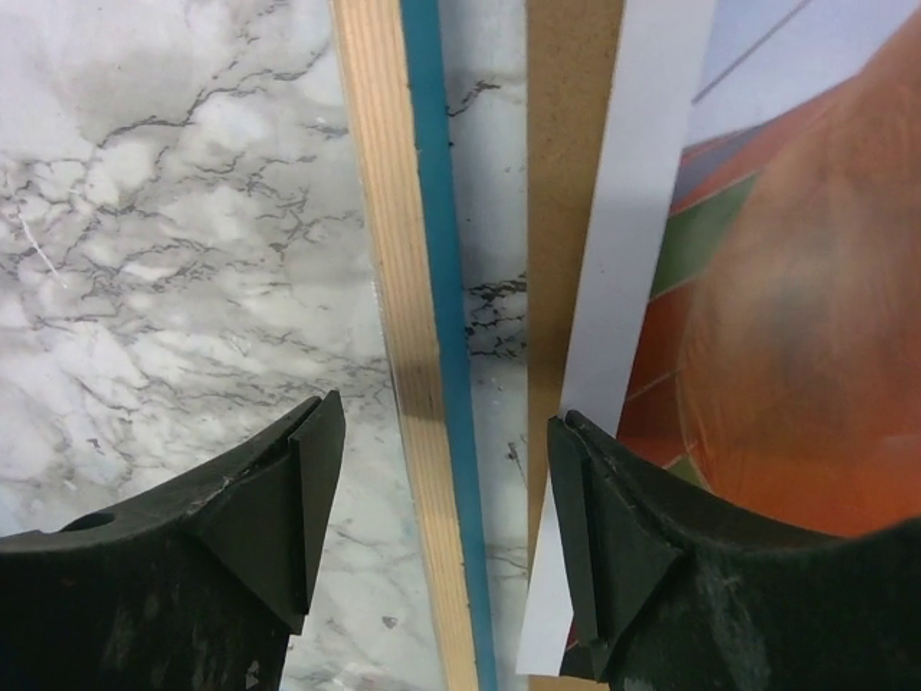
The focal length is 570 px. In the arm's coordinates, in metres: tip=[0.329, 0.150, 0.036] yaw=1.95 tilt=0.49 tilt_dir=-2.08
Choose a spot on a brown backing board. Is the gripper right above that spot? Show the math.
Brown backing board: pixel (570, 35)
Spot straight below the gripper: (445, 419)
Gap right in the image ≈ 0.025 m
Gap up in the image ≈ 0.089 m
Image right, in the arm's axes = (cos(yaw), sin(yaw)) = (cos(1.95), sin(1.95)) = (-0.370, 0.929)
Image up, in the arm's axes = (-sin(yaw), cos(yaw)) = (-0.929, -0.370)
Move = gap right × image right + gap up × image up = 0.025 × (-0.370, 0.929) + 0.089 × (-0.929, -0.370) = (-0.092, -0.010) m
Goal = tip + move = (0.329, 0.150) + (-0.092, -0.010) = (0.237, 0.140) m
Distance to move = √((-0.092)² + (-0.010)²) = 0.093 m
Lined up (within 0.02 m)? 0.093 ≥ 0.02, so no
